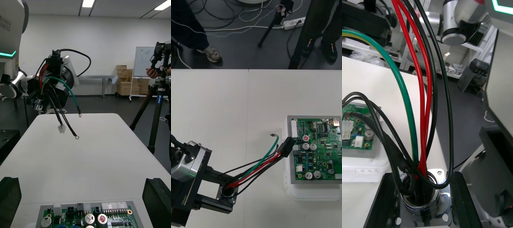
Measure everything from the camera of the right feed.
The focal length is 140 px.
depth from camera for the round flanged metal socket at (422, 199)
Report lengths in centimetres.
Around 8.8 centimetres.
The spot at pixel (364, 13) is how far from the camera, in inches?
11.2 inches.
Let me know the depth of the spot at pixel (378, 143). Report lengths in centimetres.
That's 31.9 centimetres.
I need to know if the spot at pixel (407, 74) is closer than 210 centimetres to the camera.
Yes.
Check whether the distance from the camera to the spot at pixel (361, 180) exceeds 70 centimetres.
No.
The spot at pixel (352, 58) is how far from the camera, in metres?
It's 2.439 metres away.
